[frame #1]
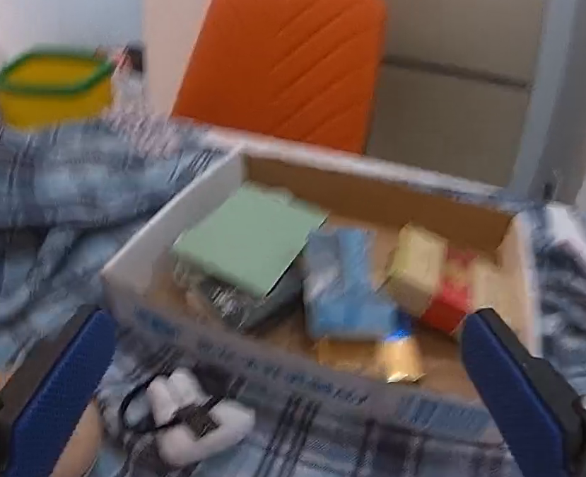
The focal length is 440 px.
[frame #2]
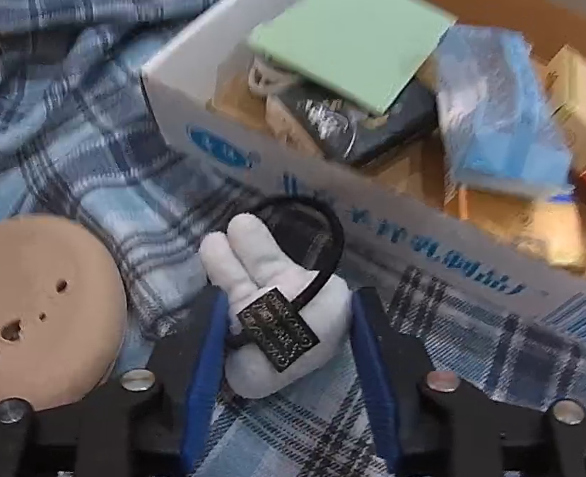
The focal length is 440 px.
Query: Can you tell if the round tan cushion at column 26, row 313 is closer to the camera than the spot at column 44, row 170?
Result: Yes
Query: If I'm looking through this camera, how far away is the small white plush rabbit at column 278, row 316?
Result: The depth is 118 mm.
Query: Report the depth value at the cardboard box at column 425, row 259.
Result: It's 145 mm away.
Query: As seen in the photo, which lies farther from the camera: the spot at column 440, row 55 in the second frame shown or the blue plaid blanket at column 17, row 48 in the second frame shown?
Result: The blue plaid blanket at column 17, row 48 in the second frame shown sits farther back.
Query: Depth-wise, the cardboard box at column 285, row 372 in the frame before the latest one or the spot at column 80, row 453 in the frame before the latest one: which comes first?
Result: Pretty sure it's the spot at column 80, row 453 in the frame before the latest one.
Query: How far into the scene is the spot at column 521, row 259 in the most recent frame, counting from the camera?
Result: The depth is 116 mm.
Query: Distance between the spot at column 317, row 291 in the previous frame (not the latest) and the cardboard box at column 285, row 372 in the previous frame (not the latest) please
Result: Around 53 mm, point to point.
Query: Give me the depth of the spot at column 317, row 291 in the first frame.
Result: Approximately 245 mm.
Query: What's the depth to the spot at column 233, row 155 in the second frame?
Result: It's roughly 158 mm from the lens.
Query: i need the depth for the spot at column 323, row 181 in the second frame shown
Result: Roughly 140 mm.
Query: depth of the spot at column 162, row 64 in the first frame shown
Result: It's roughly 1739 mm from the lens.
